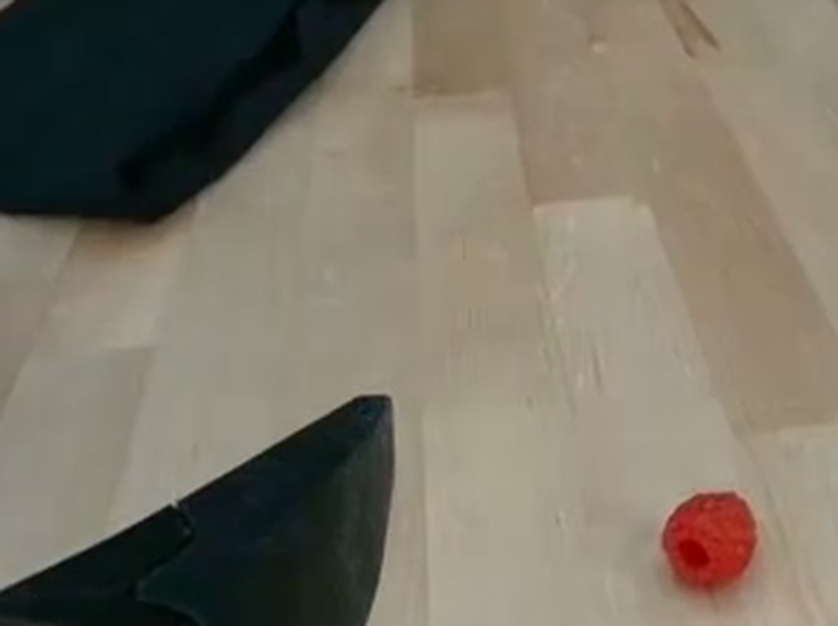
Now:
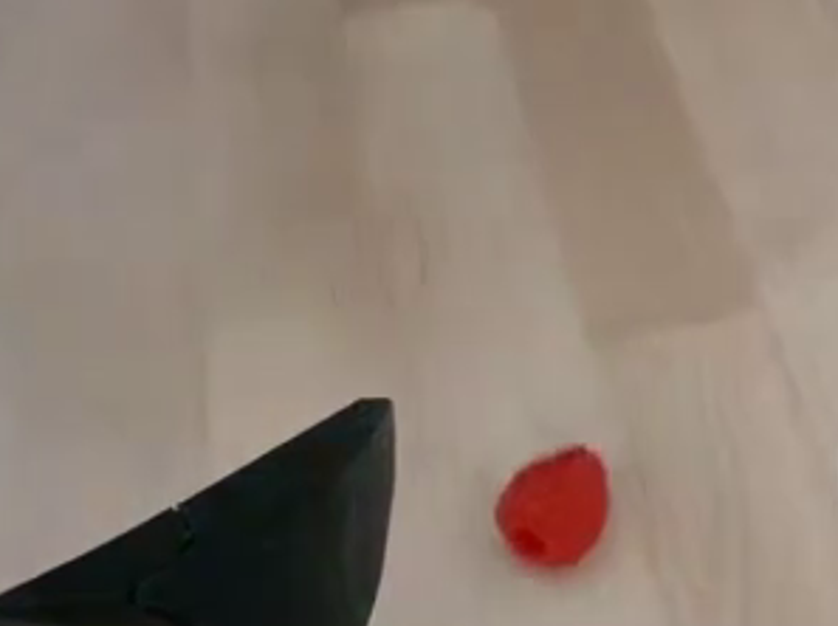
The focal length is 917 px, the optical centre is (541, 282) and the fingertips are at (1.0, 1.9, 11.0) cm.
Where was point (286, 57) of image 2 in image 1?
[487, 232]
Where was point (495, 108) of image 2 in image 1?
[651, 270]
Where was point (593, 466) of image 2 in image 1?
[741, 510]
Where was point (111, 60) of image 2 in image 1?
[355, 232]
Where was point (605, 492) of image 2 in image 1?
[753, 530]
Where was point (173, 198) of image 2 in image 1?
[397, 323]
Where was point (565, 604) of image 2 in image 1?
[719, 625]
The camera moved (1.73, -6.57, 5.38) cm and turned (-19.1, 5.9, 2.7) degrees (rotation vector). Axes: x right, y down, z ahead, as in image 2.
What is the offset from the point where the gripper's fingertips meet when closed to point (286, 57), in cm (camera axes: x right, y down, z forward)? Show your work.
Same point in image 1: (487, 232)
Lens distortion: small
With the camera's turn undone = (487, 232) rotated by (19.1, -5.9, -2.7) degrees = (372, -90)
Disparity in y = -90 - 57 = -147 px
Pixels from centre = -90 - 282 = -372 px
Depth = (focal length × move down - pixels from centre × move ahead) / disparity = (917 × (-6.57) - (-372) × 5.38) / (-147) = (-6024.69 - (-2001.36)) / (-147) = -4023.33 / (-147) = 27.4 cm
Right of the camera = (x - centre x) × depth / focal length = (286 - 541) × 27.4 / 917 = -7.6 cm
Down from the camera = (y - centre y) × depth / focal length = (57 - 282) × 27.4 / 917 = -6.7 cm
Offset = (right, down, depth) - fingertips = (-7.6, -6.7, 27.4) - (1.0, 1.9, 11.0) = (-8.6, -8.6, 16.4) cm
Is that point where the fingertips would close? no
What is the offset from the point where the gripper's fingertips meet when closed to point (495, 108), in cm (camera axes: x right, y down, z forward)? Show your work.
Same point in image 1: (651, 270)
Lens distortion: small
With the camera's turn undone = (651, 270) rotated by (19.1, -5.9, -2.7) degrees = (551, -51)
Disparity in y = -51 - 108 = -159 px
Pixels from centre = -51 - 282 = -333 px
Depth = (focal length × move down - pixels from centre × move ahead) / disparity = (917 × (-6.57) - (-333) × 5.38) / (-159) = (-6024.69 - (-1791.54)) / (-159) = -4233.15 / (-159) = 26.6 cm
Right of the camera = (x - centre x) × depth / focal length = (495 - 541) × 26.6 / 917 = -1.3 cm
Down from the camera = (y - centre y) × depth / focal length = (108 - 282) × 26.6 / 917 = -5.0 cm
Offset = (right, down, depth) - fingertips = (-1.3, -5.0, 26.6) - (1.0, 1.9, 11.0) = (-2.3, -6.9, 15.6) cm
Is that point where the fingertips would close? no
